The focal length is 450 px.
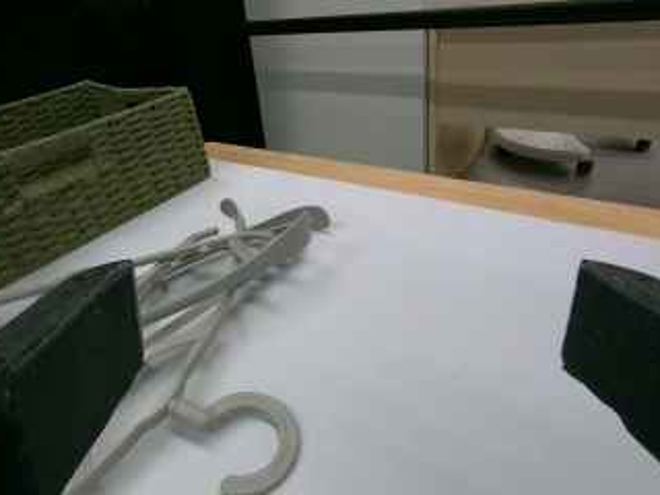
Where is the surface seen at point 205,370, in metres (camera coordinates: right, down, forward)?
(-0.088, 0.086, 0.312)

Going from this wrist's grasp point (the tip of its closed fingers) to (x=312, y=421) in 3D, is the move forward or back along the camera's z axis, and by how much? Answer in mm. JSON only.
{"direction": "forward", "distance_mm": 156}

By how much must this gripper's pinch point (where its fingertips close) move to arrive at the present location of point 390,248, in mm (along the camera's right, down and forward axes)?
(52, -5, 303)

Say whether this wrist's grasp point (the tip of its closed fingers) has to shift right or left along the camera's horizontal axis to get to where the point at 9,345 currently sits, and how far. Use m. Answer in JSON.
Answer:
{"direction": "left", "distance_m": 0.048}

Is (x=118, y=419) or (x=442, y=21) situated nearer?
(x=118, y=419)

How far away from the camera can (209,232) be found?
44.5 cm

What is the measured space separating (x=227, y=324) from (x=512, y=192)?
33.3 cm

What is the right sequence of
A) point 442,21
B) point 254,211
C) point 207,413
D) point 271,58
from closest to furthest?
point 207,413 → point 254,211 → point 442,21 → point 271,58

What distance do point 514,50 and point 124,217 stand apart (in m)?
1.23

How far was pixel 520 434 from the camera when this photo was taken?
249 mm

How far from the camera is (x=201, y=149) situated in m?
0.59

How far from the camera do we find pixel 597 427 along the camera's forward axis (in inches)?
9.74

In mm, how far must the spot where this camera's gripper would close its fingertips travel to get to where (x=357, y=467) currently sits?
171

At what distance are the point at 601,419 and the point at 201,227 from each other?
0.39 metres

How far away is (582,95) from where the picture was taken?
4.189ft

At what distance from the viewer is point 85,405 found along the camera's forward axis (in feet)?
0.23

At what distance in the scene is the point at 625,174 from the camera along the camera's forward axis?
66.67 inches

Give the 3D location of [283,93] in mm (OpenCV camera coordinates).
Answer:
(-185, -606, 1761)

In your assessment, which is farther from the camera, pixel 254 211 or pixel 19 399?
pixel 254 211

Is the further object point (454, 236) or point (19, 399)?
point (454, 236)

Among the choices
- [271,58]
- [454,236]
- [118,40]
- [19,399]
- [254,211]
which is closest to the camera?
[19,399]

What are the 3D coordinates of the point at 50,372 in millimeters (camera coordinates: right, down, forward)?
(-40, 18, 61)

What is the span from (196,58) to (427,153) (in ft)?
2.79

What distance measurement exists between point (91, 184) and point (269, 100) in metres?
1.43

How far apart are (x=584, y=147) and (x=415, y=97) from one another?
73.0 cm

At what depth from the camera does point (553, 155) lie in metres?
1.74

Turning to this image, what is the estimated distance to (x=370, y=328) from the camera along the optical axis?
0.33m
